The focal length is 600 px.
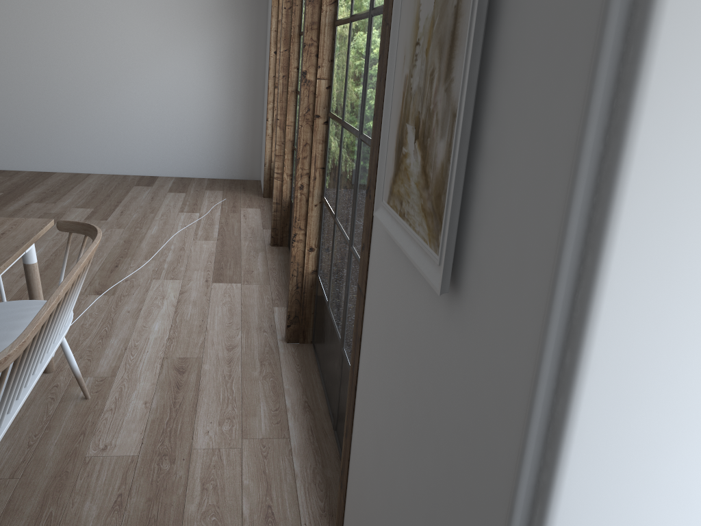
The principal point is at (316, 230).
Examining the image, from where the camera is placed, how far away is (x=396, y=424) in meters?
1.12

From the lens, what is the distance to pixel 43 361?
6.92ft

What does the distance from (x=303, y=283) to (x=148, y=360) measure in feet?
2.93

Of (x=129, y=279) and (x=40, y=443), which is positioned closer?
(x=40, y=443)

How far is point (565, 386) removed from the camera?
57cm

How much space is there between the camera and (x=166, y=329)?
345cm

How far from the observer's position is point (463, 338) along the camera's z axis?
810mm

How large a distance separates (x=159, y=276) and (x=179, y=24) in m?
3.93

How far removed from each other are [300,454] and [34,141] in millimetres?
6113

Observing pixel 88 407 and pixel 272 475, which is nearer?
pixel 272 475

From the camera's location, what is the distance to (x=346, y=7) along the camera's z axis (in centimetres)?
264

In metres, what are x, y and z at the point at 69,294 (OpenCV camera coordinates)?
(-0.87, 0.22, 2.13)

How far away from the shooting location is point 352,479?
1493mm

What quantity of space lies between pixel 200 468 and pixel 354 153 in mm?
1350

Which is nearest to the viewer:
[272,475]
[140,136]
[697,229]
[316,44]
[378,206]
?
[697,229]

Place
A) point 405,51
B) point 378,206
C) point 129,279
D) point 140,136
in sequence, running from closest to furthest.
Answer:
point 405,51
point 378,206
point 129,279
point 140,136

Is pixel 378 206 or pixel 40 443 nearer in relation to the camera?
pixel 378 206

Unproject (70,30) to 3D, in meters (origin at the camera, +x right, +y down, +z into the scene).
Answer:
(-2.81, -2.29, 6.91)

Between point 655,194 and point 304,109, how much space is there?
103 inches

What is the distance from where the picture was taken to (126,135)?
288 inches

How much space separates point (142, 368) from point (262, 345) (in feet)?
2.16

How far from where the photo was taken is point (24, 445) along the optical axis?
2383 mm

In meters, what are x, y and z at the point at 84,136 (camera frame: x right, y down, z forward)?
(-2.78, -1.13, 7.26)
